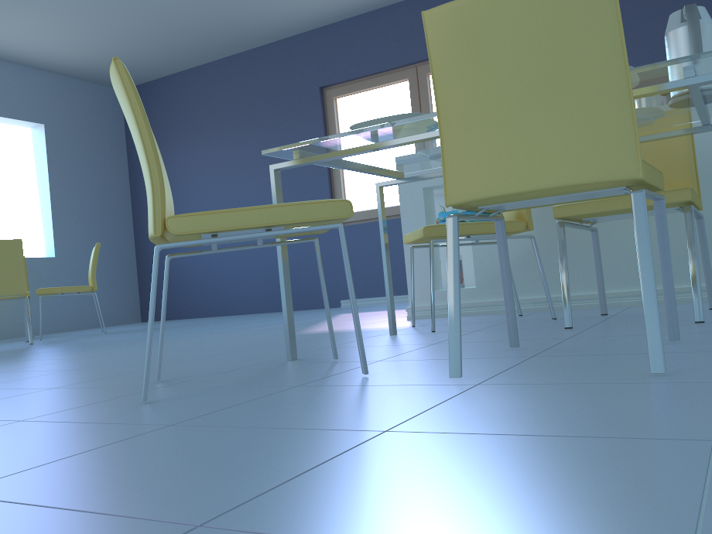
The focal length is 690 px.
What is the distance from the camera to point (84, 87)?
697 cm

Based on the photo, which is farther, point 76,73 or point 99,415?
point 76,73

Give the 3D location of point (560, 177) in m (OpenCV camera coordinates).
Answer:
(0.36, -0.16, 1.21)

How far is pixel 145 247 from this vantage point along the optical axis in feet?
23.8

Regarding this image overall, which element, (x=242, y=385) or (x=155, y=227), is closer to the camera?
(x=155, y=227)

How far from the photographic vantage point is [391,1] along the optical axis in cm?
570

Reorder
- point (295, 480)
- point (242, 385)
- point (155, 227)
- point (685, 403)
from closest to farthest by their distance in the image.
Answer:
point (295, 480)
point (685, 403)
point (155, 227)
point (242, 385)

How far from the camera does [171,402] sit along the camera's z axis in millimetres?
1354

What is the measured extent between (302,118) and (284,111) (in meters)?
0.21

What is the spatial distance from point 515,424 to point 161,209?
33.5 inches

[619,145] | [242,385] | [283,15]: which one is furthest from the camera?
[283,15]

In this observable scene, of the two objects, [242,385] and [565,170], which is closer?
[565,170]

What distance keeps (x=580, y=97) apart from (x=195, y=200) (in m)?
6.05

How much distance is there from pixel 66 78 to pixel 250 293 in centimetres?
281

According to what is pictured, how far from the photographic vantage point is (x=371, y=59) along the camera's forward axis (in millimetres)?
5858

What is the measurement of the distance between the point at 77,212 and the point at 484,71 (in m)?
6.25

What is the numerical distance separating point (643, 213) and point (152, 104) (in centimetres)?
673

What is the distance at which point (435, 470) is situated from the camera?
703 mm

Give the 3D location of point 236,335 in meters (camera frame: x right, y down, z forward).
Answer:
(-0.59, 0.34, 3.37)

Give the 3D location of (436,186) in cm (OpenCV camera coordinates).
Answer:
(38, -38, 324)

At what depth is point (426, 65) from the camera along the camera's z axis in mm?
5654

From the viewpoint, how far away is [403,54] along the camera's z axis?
5703 mm

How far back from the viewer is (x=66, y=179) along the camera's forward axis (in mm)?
6681
